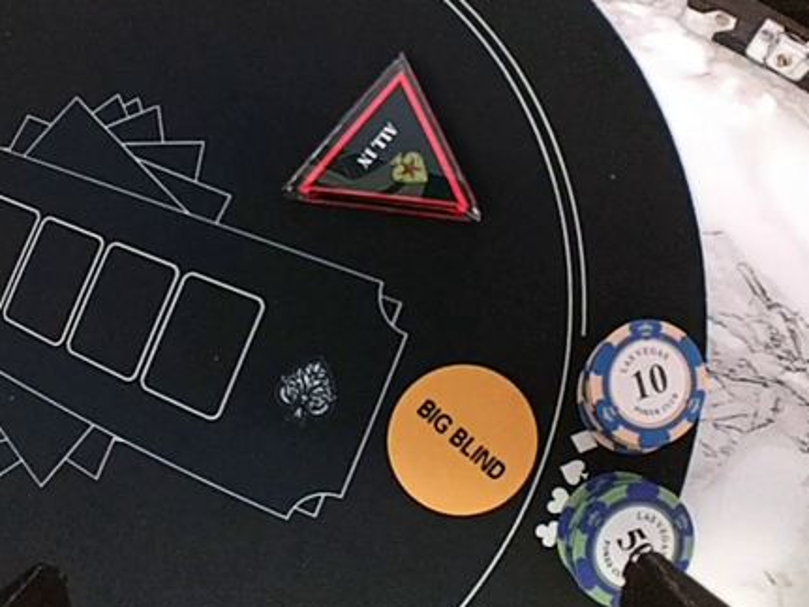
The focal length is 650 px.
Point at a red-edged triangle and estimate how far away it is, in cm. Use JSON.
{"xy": [387, 158], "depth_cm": 22.6}
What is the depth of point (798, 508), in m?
0.183
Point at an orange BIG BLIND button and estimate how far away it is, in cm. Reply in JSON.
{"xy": [462, 440], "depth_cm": 20.2}
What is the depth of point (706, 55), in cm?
22.6
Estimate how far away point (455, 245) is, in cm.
22.1
